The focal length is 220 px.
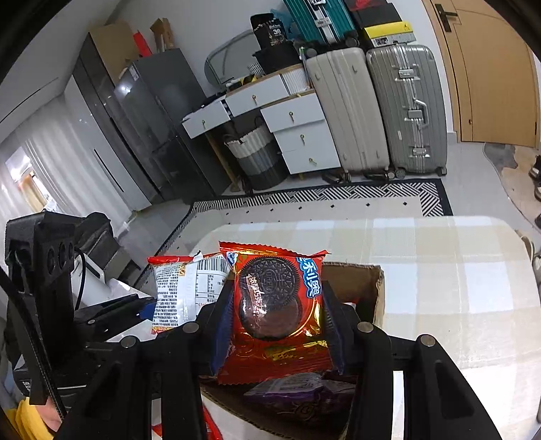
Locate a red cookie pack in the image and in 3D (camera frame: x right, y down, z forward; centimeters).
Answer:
(277, 307), at (0.4, 4.4, 10.3)

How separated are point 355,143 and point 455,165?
0.72m

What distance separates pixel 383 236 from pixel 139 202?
3.21 meters

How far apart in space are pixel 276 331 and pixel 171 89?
1954 millimetres

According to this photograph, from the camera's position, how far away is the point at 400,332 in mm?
201

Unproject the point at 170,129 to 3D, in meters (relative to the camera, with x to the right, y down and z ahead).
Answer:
(-0.830, -0.757, 1.543)

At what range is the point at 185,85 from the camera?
1537mm

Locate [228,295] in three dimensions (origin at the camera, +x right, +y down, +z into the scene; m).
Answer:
(-0.020, 0.036, 0.098)

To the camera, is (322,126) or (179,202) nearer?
(322,126)

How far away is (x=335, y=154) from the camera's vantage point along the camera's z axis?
1.27m

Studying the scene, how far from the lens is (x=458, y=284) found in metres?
0.20

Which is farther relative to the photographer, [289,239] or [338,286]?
[289,239]

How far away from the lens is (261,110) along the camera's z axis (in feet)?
4.05

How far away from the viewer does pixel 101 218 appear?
143.6cm

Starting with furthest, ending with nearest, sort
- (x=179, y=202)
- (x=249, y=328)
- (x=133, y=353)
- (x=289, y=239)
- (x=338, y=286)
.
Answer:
(x=179, y=202), (x=289, y=239), (x=338, y=286), (x=249, y=328), (x=133, y=353)

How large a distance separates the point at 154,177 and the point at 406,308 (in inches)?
98.43

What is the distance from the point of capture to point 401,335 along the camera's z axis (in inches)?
7.74

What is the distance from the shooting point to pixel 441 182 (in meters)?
0.95
